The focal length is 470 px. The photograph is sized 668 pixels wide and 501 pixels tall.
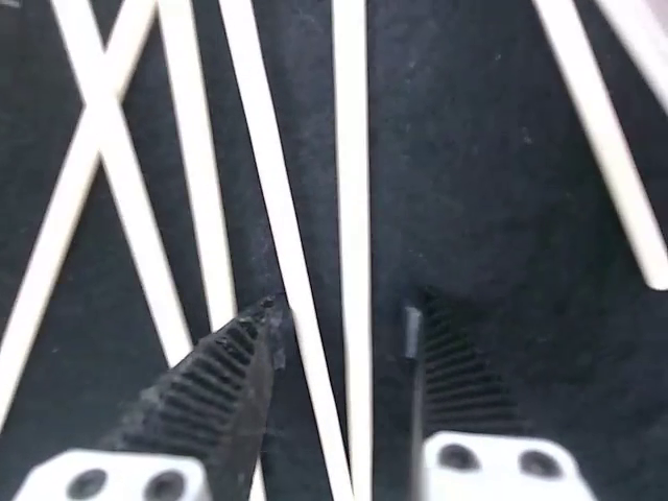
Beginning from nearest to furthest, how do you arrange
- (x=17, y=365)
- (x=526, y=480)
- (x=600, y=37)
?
(x=526, y=480) < (x=600, y=37) < (x=17, y=365)

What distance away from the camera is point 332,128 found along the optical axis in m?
0.107

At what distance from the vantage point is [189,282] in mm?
118

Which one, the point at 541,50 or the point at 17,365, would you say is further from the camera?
the point at 17,365

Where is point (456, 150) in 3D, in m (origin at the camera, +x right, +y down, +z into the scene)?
(0.030, -0.022, 0.110)

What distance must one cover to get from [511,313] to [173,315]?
0.087 m

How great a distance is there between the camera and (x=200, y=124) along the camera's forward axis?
0.105 m

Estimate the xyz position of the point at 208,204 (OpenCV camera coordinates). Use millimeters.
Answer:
(-28, -9, 111)

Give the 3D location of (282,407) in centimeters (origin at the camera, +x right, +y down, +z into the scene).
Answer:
(-1.3, 4.5, 13.1)

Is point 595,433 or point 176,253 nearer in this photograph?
point 176,253

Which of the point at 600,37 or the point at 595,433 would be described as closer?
the point at 600,37

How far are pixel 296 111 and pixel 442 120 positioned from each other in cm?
3.3

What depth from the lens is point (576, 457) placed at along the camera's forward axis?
0.142 m

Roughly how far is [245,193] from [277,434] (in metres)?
0.070

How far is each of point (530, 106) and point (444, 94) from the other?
0.79 inches

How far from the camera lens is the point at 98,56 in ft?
0.330

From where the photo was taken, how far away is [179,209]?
0.112 m

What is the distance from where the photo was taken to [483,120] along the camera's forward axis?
0.108m

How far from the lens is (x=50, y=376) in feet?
0.411

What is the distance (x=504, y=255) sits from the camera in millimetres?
119

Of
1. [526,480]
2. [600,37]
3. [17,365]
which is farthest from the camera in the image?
[17,365]

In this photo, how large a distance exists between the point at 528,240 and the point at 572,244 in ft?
0.037

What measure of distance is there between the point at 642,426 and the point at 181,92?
0.513 feet
